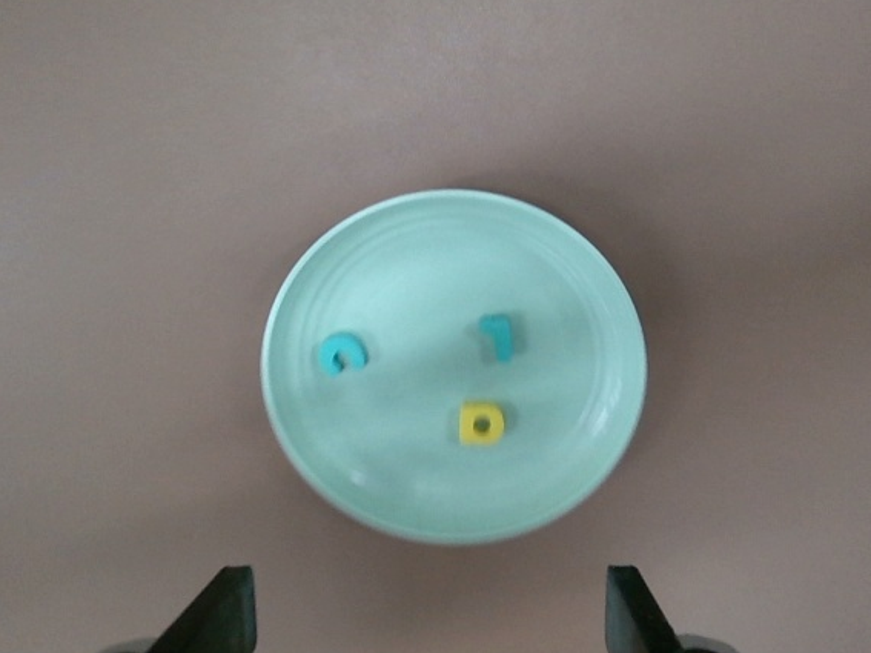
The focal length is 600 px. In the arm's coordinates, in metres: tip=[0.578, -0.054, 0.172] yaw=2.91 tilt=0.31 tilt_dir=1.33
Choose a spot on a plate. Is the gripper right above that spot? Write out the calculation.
Plate: pixel (395, 289)
Where the gripper would land: (450, 348)
Error right in the image ~ -0.027 m
Error up in the image ~ 0.034 m
Image right, in the arm's axes = (cos(yaw), sin(yaw)) = (cos(2.91), sin(2.91)) = (-0.973, 0.230)
Image up, in the arm's axes = (-sin(yaw), cos(yaw)) = (-0.230, -0.973)
Move = error right * image right + error up * image up = -0.027 * (-0.973, 0.230) + 0.034 * (-0.230, -0.973) = (0.018, -0.039) m
New position = tip + move = (0.578, -0.054) + (0.018, -0.039) = (0.596, -0.093) m
Length of the move = sqrt(0.018**2 + (-0.039)**2) = 0.043 m
Lined up (within 0.02 m)? 0.043 >= 0.02, so no
